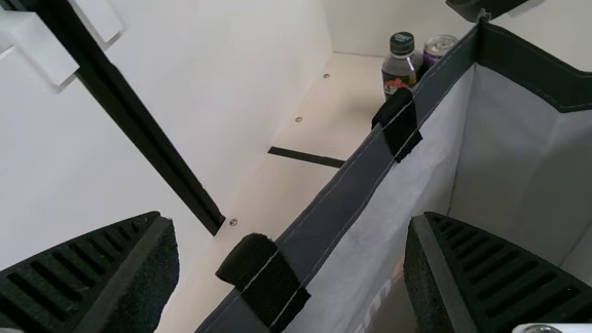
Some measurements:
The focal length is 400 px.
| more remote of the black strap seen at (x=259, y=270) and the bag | the bag |
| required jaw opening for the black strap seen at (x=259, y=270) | 2.5 cm |
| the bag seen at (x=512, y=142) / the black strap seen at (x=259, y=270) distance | 21.4 cm |
